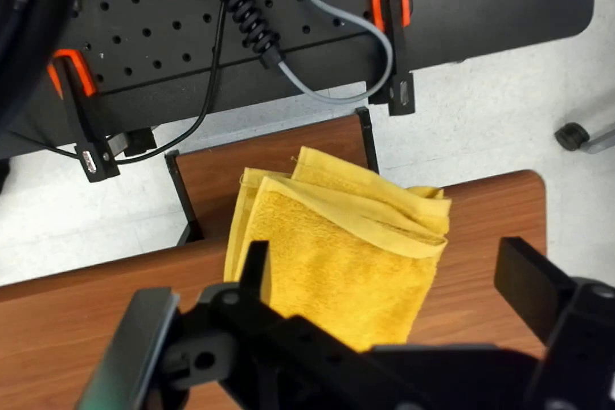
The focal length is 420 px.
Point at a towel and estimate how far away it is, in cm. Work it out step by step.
Position in the image: (341, 279)
Edges: (234, 217), (433, 280)
Size in the image = √((433 - 234)² + (280 - 217)²) = 209 px
True size ≈ 17.9 cm
Depth = focal length × true size / size in the image = 420 × 17.9 / 209 = 36.0 cm
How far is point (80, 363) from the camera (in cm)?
41.4
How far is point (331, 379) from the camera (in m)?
0.08
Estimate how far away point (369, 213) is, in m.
0.34
